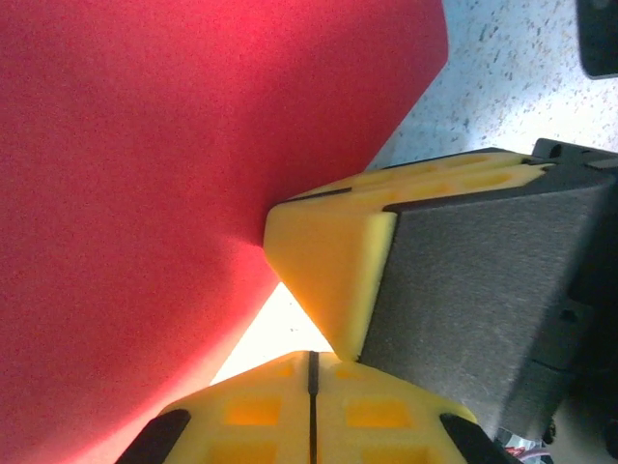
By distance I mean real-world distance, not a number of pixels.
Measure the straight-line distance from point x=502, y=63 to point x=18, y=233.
17.0 cm
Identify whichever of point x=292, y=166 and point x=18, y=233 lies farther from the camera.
point x=292, y=166
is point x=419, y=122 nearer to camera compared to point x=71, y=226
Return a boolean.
false
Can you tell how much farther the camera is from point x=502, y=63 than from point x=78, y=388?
6.9 cm
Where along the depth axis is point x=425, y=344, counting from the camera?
7.5 cm
